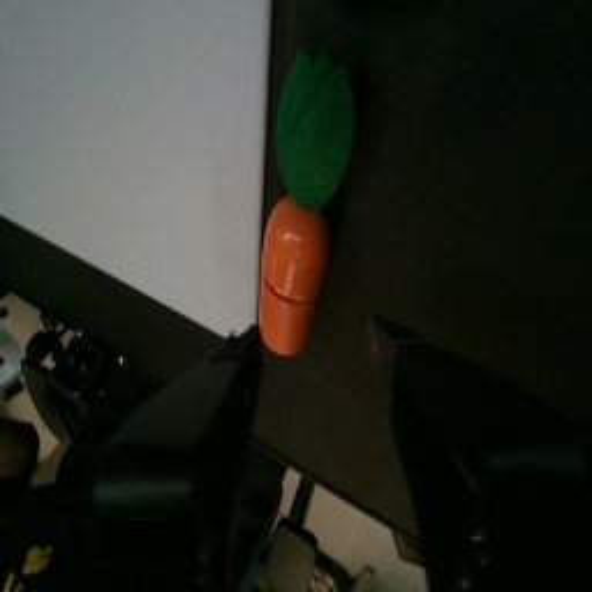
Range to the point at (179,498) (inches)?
2.7
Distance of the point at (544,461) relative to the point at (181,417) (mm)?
76
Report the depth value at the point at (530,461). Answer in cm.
7.1
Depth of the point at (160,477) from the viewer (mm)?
70
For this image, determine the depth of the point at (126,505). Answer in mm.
70
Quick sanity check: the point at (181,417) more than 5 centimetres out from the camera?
Yes
